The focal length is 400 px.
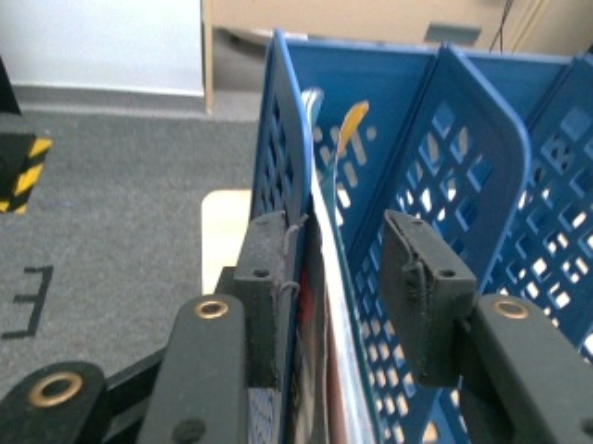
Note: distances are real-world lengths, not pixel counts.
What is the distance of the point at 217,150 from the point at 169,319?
0.67 m

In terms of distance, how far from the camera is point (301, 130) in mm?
122

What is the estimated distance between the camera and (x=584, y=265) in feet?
0.70

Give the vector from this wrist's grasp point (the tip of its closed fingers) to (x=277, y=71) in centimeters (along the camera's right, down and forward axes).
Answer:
(-1.7, -7.0, 5.2)

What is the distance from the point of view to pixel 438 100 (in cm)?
19.7

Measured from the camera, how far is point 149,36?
1354 mm

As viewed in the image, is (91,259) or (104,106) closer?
(91,259)

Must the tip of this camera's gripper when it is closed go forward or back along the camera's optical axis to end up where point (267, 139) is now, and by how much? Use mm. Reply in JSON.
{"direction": "forward", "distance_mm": 81}

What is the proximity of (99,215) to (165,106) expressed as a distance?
567 millimetres

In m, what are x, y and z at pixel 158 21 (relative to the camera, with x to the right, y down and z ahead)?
(-0.459, -0.668, 1.325)

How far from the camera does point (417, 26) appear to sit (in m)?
1.50

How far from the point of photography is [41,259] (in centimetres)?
107.4

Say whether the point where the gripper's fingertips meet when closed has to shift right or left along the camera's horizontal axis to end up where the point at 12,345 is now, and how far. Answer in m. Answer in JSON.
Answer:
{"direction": "left", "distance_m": 0.672}

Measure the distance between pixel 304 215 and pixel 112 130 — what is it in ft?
4.98

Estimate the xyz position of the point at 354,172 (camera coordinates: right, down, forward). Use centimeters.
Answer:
(3.6, -3.0, 24.8)

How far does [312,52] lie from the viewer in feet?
0.60

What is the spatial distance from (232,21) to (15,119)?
0.84 meters

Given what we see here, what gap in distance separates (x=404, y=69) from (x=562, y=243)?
0.451 feet

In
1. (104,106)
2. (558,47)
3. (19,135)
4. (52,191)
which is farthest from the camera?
(558,47)

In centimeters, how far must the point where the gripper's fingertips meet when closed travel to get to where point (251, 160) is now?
137.4

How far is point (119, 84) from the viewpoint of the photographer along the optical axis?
1470 millimetres

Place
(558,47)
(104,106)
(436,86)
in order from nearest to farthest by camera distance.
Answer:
(436,86)
(104,106)
(558,47)

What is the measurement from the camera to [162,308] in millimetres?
1033

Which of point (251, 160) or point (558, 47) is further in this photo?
point (558, 47)

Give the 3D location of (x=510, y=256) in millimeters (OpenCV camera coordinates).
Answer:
(141, 23, 265)

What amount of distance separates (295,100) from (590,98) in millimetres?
167
